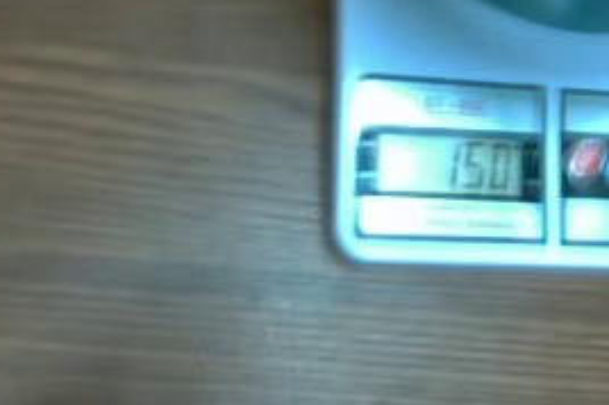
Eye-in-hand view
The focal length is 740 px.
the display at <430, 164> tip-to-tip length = 51 mm
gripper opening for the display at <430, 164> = 20 mm
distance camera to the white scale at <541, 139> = 260 mm
